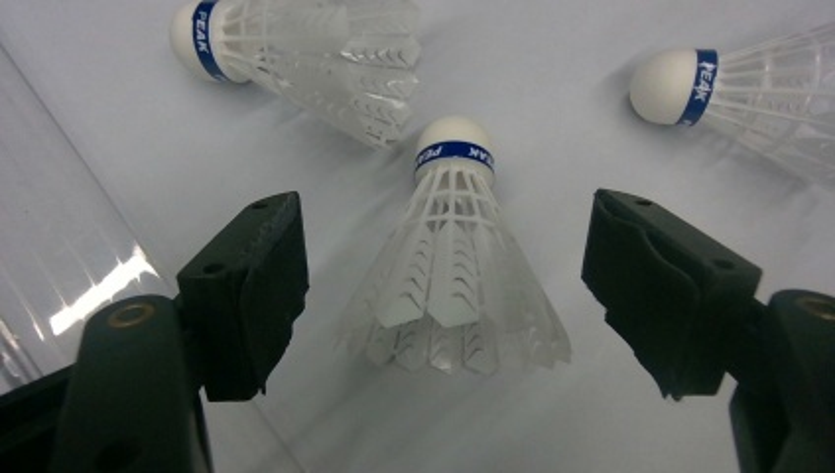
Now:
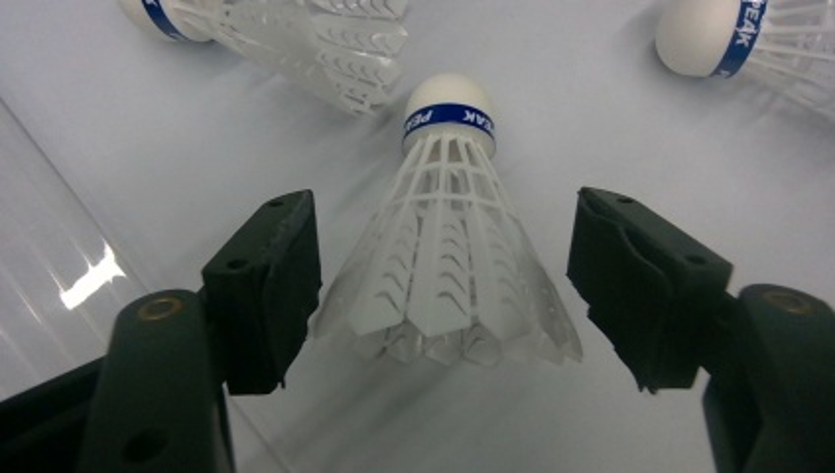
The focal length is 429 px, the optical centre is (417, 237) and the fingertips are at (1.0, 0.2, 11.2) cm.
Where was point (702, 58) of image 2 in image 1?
[668, 109]
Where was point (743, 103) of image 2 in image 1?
[705, 148]
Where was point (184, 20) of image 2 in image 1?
[228, 64]
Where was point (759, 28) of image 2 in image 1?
[712, 87]
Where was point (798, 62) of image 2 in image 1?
[746, 115]
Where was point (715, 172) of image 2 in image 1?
[684, 206]
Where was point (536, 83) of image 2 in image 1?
[529, 127]
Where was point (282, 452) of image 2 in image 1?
[298, 452]
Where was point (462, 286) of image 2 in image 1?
[472, 289]
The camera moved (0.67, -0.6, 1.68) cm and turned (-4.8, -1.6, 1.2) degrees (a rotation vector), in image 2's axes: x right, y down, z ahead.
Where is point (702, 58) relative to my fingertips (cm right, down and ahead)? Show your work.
Match in image 1: (668, 109)
Lens distortion: small
With the camera's turn undone = (668, 109) rotated by (4.8, 1.6, -1.2) degrees = (689, 60)
Parallax in x = 689 - 702 = -13 px
Pixels from centre = 689 - 417 = 272 px
Depth = (focal length × move right - pixels from centre × move ahead) / parallax = (429 × 0.67 - 272 × 1.68) / (-13) = (287.43 - 456.96) / (-13) = -169.53 / (-13) = 13.0 cm
Right of the camera = (x - centre x) × depth / focal length = (702 - 417) × 13.0 / 429 = 8.6 cm
Down from the camera = (y - centre y) × depth / focal length = (58 - 237) × 13.0 / 429 = -5.4 cm
Offset = (right, down, depth) - fingertips = (8.6, -5.4, 13.0) - (1.0, 0.2, 11.2) = (7.6, -5.6, 1.8) cm
Between the fingers? no
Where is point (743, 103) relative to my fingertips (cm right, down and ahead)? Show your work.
Match in image 1: (705, 148)
Lens distortion: small
With the camera's turn undone = (705, 148) rotated by (4.8, 1.6, -1.2) degrees = (727, 101)
Parallax in x = 727 - 743 = -16 px
Pixels from centre = 727 - 417 = 310 px
Depth = (focal length × move right - pixels from centre × move ahead) / parallax = (429 × 0.67 - 310 × 1.68) / (-16) = (287.43 - 520.8) / (-16) = -233.37 / (-16) = 14.6 cm
Right of the camera = (x - centre x) × depth / focal length = (743 - 417) × 14.6 / 429 = 11.1 cm
Down from the camera = (y - centre y) × depth / focal length = (103 - 237) × 14.6 / 429 = -4.6 cm
Offset = (right, down, depth) - fingertips = (11.1, -4.6, 14.6) - (1.0, 0.2, 11.2) = (10.1, -4.8, 3.4) cm
Between the fingers? no
